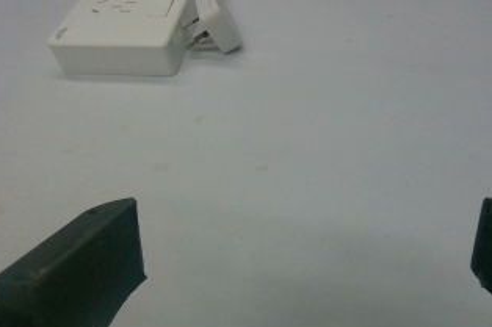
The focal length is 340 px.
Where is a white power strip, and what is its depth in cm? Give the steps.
Position in the image: (118, 36)
Endpoints: (50, 37), (238, 37)
Size in the image = 238 − 50 = 188 px
True size ≈ 13.2 cm
Depth = focal length × true size / size in the image = 340 × 13.2 / 188 = 23.9 cm
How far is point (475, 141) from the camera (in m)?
0.20
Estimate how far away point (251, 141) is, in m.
0.21
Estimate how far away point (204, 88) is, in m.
0.24
